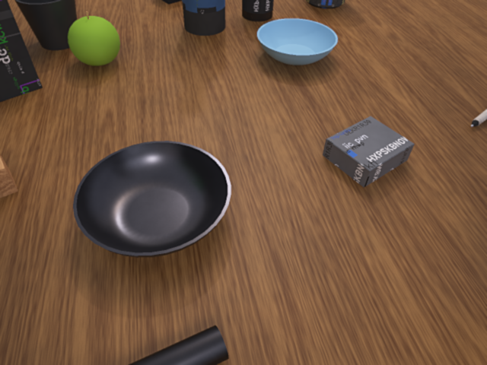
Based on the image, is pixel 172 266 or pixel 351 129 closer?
pixel 172 266

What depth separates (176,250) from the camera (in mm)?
335

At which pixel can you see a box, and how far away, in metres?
(367, 150), 0.440 metres

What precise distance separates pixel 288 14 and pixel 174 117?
0.386 metres

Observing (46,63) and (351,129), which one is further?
(46,63)

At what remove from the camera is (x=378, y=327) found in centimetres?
32.5

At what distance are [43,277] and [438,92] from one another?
0.570 meters

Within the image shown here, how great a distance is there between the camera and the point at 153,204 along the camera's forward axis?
1.339 ft

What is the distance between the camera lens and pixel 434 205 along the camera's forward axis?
42.1cm

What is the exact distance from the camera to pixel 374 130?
467 millimetres

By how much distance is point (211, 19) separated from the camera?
26.42 inches

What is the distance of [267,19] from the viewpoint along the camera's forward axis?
738 mm

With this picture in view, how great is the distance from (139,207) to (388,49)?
514 millimetres

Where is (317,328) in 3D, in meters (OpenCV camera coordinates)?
(0.062, 0.122, 0.323)

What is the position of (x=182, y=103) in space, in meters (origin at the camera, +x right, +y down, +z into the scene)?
(-0.086, -0.111, 0.543)

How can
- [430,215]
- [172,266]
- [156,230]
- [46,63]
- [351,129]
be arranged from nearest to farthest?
1. [172,266]
2. [156,230]
3. [430,215]
4. [351,129]
5. [46,63]

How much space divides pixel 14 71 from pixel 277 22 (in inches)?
16.15

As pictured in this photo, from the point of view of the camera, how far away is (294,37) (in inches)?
26.32
